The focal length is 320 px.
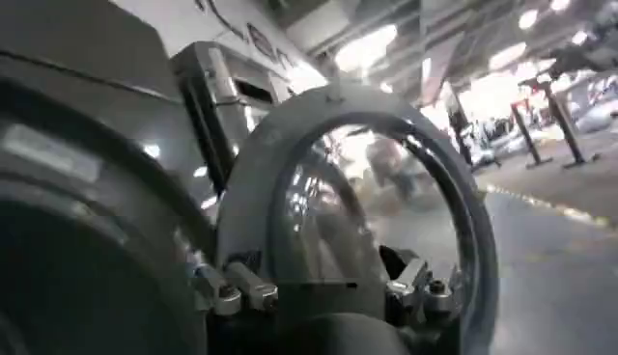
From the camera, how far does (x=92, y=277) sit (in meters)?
0.28

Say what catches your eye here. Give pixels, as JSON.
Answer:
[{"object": "door", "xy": [290, 135]}]
